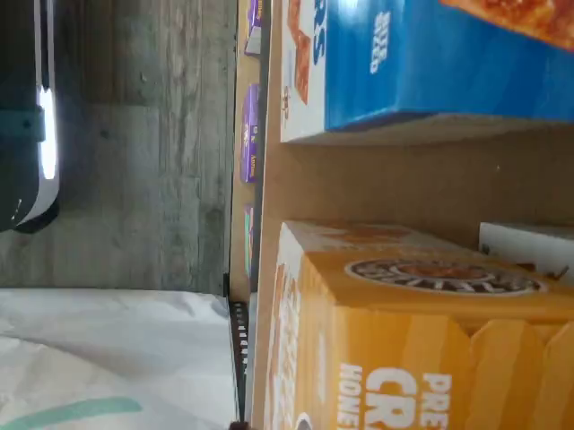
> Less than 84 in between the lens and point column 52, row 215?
yep
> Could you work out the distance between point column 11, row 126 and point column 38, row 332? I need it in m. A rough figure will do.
0.49 m
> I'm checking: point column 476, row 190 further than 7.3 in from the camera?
yep
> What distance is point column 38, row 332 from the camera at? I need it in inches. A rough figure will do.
39 in
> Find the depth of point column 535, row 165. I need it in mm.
349 mm
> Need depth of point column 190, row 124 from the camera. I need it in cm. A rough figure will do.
103 cm
